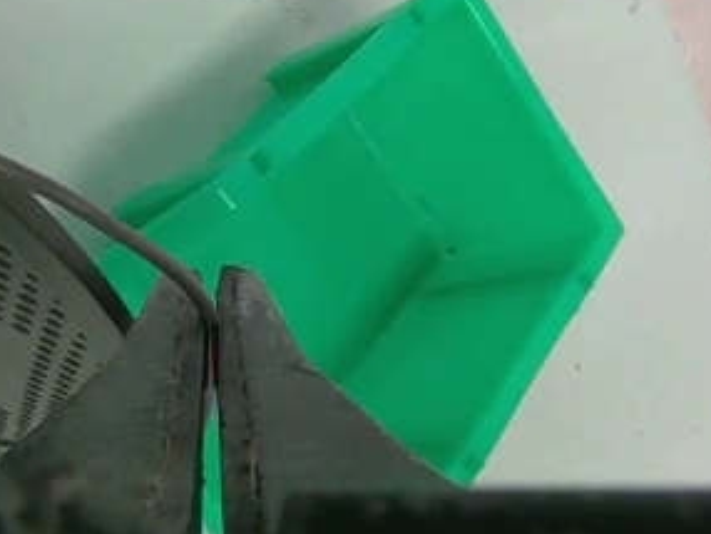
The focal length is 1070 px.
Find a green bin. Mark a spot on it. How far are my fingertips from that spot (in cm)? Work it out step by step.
Where the fingertips would meet: pixel (211, 289), depth ≈ 14.9 cm
Green bin: pixel (401, 192), depth ≈ 43.4 cm
Forward = object depth − fingertip depth = 43.4 − 14.9 = 28.5 cm
Right of the fingertips ≈ 7.6 cm
Down from the fingertips ≈ -0.6 cm
Total distance = √(forward² + right² + down²) = √(28.5² + 7.6² + (-0.6)²) = 29.5 cm
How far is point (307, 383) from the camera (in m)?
0.099
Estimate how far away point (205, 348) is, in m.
0.114
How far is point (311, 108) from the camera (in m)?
0.312
